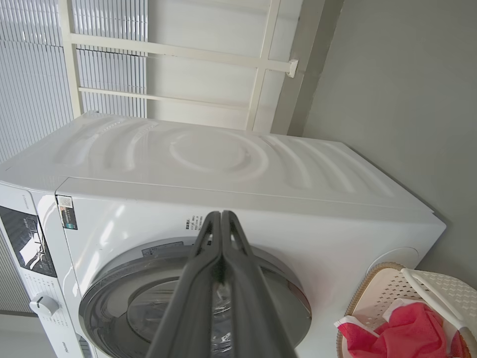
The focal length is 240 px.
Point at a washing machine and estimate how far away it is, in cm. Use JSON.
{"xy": [105, 195], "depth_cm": 41.1}
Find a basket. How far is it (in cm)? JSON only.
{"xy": [374, 296], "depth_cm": 50.5}
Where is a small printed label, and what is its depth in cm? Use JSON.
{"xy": [65, 200], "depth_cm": 40.6}
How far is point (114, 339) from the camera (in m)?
0.579
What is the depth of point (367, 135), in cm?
75.2
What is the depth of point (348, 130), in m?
0.857
